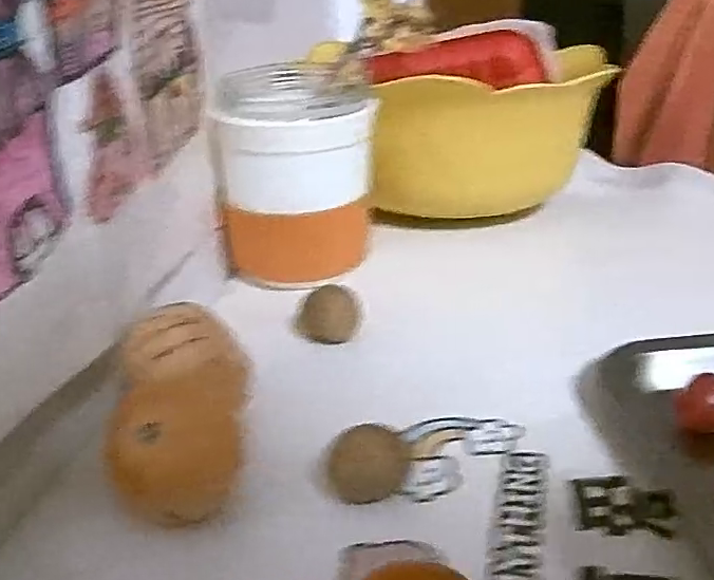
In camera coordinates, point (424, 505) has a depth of 253 mm.
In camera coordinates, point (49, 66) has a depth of 243 mm.
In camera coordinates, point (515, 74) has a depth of 452 mm.
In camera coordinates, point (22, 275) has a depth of 243 mm.
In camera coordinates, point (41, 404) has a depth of 266 mm.
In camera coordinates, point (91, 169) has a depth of 273 mm.
